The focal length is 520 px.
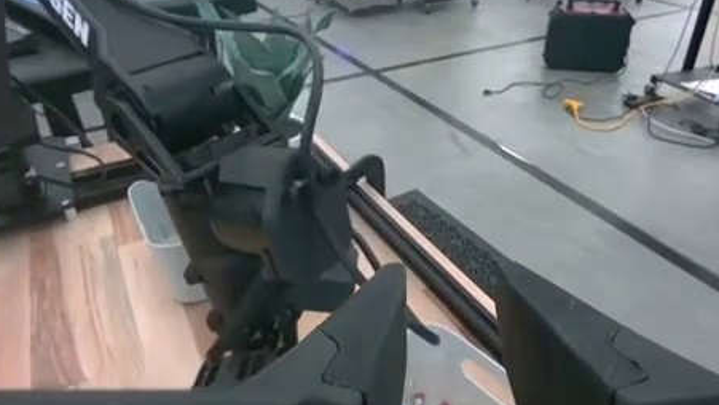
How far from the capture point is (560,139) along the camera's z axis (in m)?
2.63

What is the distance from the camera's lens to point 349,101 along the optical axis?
123.46 inches

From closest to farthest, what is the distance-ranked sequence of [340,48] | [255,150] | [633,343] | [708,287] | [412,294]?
[633,343]
[255,150]
[412,294]
[708,287]
[340,48]

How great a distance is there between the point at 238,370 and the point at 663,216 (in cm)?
216.2

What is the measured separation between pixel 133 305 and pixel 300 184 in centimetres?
33.6

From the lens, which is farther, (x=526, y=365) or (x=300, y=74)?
(x=300, y=74)

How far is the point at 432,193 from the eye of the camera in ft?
7.41

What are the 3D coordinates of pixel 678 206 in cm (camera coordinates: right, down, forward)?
(135.3, 1.7, 208.9)

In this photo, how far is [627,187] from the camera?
222.3 cm

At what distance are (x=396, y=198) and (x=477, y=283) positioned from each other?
0.997 feet

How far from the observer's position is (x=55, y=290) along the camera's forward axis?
564 millimetres

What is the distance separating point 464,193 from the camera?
2246mm

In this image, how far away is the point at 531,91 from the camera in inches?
124.62

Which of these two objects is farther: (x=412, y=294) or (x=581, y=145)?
(x=581, y=145)

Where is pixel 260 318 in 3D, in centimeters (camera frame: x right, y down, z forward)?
(-6.5, 7.7, 35.4)

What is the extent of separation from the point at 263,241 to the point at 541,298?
22.0 centimetres

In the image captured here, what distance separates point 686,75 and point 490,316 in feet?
10.55

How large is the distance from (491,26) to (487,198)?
8.895 feet

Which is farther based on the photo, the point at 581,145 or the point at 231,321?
the point at 581,145

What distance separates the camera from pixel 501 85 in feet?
10.76

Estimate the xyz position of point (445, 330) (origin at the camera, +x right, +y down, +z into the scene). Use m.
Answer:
(0.065, 0.096, 0.388)

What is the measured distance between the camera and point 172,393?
38mm

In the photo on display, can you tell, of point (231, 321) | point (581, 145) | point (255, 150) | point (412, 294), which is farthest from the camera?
point (581, 145)
